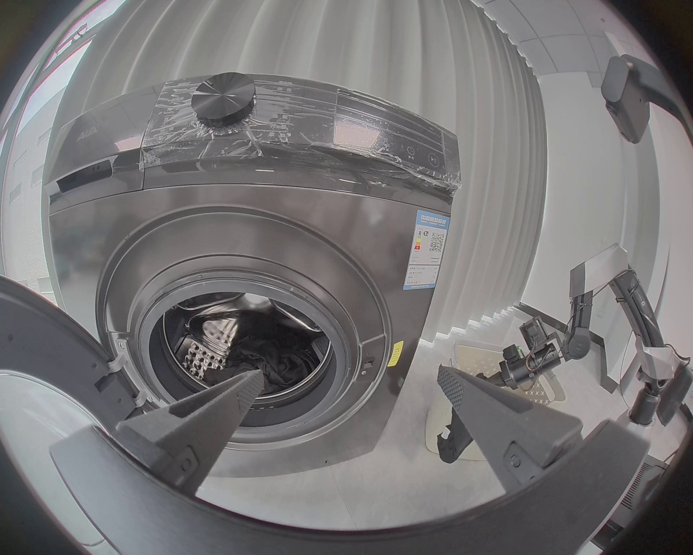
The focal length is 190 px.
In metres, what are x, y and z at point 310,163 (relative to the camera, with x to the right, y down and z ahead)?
(-0.034, -0.108, 0.160)

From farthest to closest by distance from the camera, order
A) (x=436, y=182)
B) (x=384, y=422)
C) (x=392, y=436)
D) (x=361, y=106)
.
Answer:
(x=392, y=436) → (x=384, y=422) → (x=436, y=182) → (x=361, y=106)

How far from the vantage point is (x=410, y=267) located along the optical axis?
0.247 metres

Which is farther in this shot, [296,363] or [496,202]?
[496,202]

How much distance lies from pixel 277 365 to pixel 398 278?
1.262 feet

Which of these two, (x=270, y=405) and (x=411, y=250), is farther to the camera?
(x=270, y=405)

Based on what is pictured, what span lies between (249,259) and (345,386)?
0.261 metres

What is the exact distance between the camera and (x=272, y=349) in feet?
1.558

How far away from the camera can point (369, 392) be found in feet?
1.061

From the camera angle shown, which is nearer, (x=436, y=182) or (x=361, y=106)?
(x=361, y=106)

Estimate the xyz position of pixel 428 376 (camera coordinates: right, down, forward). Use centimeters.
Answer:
(41.3, 50.0, 82.8)

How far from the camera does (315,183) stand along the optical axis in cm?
17.1

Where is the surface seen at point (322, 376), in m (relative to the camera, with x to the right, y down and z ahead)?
(-0.046, 0.196, 0.342)

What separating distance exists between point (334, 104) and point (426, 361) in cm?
111.5

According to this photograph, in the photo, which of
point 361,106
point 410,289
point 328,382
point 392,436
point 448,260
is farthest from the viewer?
point 448,260

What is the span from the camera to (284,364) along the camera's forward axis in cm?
45.1

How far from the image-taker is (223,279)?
179 mm

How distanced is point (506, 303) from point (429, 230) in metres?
1.979

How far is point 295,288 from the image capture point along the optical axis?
209 mm

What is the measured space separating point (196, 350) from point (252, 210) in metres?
0.508

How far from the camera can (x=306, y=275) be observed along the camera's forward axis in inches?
8.36

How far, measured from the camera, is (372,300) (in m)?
0.249

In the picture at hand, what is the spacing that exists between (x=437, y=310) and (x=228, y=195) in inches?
43.27
